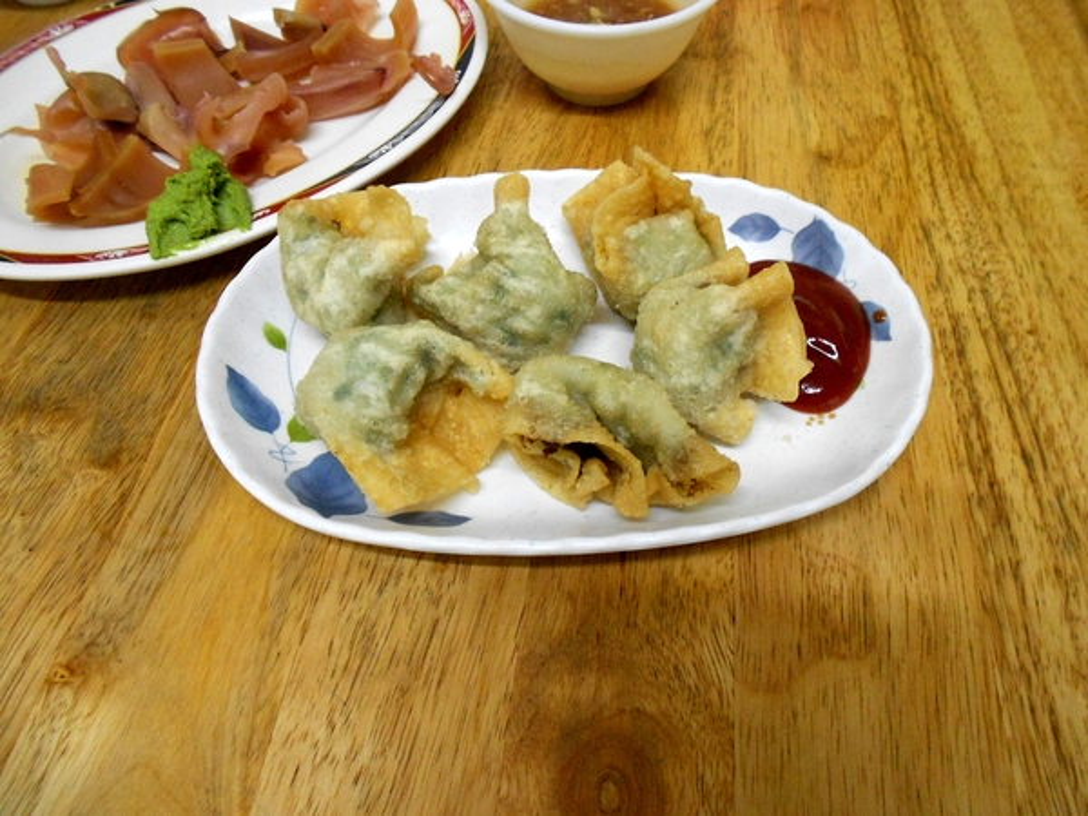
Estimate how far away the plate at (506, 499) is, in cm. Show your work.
Edges: (196, 361), (931, 361)
Actual size ≈ 26.5 cm
Apparent size = 931 - 196 = 735 px
Focal length ≈ 820 px
Depth = focal length × actual size / apparent size = 820 × 26.5 / 735 = 29.6 cm
